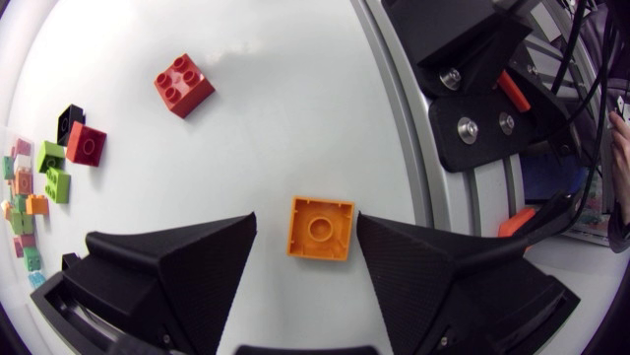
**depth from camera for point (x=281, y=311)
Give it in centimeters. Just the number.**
12.4

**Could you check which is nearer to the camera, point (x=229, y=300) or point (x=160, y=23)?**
point (x=229, y=300)

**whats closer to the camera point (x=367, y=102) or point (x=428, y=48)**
point (x=428, y=48)

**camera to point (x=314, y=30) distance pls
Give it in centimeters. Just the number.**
15.0

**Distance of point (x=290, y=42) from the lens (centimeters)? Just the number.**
14.8

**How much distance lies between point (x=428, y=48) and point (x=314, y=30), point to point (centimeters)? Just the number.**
9.3

